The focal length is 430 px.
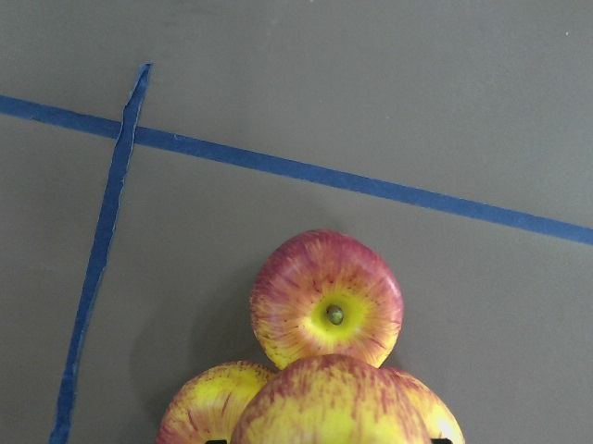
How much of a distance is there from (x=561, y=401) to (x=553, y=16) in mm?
229

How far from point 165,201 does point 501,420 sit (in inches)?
9.05

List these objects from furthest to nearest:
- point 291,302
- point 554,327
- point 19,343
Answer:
point 554,327 > point 19,343 > point 291,302

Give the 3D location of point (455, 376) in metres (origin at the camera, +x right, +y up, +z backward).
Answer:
(0.091, -0.088, -0.247)

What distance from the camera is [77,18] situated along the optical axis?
0.765 feet

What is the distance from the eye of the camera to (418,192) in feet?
0.807

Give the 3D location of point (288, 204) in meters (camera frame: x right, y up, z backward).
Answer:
(-0.004, 0.011, -0.241)

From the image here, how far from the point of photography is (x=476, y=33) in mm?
251

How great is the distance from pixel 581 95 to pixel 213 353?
0.263 metres

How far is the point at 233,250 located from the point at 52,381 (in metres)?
0.119

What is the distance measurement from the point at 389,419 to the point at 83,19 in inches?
9.69

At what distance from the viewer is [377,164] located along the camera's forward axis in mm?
246

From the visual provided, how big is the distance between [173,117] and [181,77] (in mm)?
23

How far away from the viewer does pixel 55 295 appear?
0.231 meters

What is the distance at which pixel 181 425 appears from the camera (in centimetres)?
18.7

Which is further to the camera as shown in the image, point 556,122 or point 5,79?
point 556,122

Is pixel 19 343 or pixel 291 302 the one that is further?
pixel 19 343

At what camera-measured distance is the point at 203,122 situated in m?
0.239

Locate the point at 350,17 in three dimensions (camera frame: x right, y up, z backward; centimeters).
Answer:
(3.1, 11.9, -24.6)

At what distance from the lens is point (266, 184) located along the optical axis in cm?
24.1

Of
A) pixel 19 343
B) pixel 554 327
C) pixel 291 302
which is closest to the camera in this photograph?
pixel 291 302

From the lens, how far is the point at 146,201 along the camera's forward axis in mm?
235

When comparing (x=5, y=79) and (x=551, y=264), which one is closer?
(x=5, y=79)
